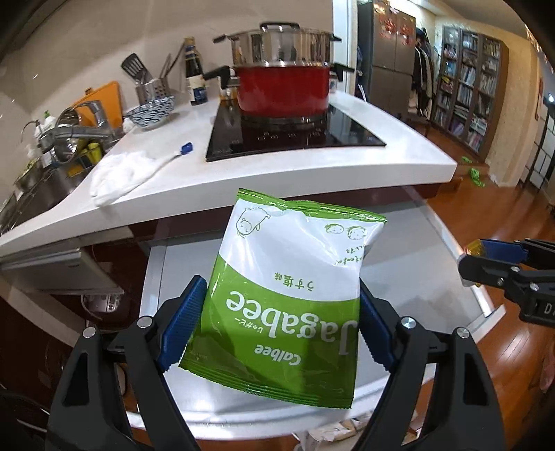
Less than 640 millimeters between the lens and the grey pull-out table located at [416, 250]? Yes
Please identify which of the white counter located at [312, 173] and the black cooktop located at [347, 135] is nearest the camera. white counter
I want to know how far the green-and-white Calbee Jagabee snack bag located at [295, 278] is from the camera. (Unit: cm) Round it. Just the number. 10
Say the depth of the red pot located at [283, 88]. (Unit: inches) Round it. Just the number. 13
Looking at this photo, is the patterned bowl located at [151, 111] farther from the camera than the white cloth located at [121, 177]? Yes
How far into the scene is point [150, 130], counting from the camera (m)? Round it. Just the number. 0.47
